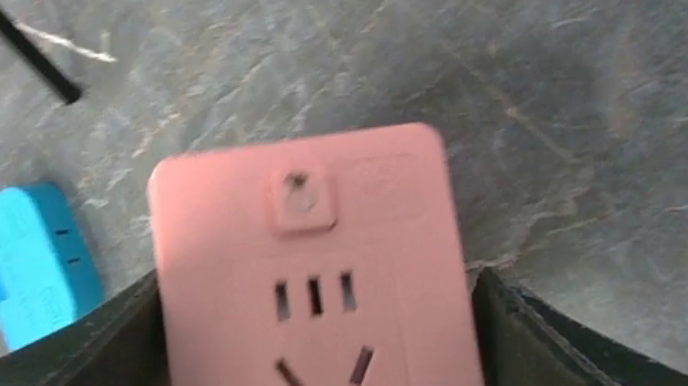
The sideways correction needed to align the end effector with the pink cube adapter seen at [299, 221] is 0.004 meters to the left.
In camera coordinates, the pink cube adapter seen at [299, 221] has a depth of 0.121 meters.
